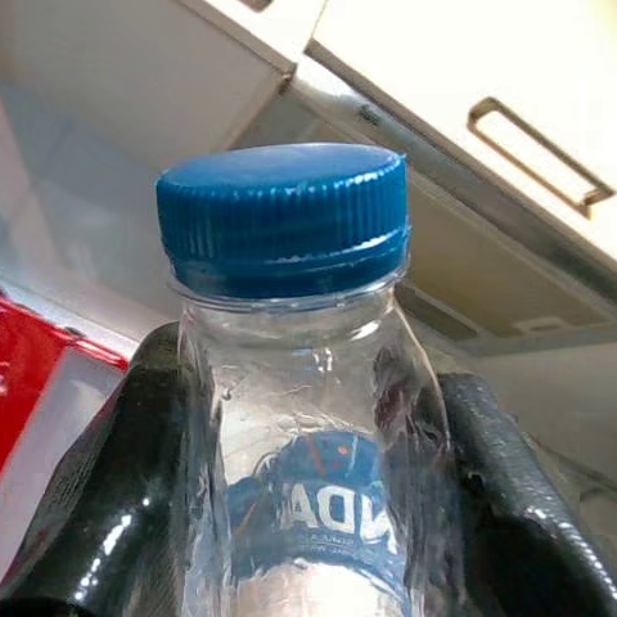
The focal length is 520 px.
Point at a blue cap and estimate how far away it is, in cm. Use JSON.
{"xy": [306, 219], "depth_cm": 5.8}
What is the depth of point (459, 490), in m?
0.062
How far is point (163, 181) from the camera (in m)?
0.066
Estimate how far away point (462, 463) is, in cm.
6.3
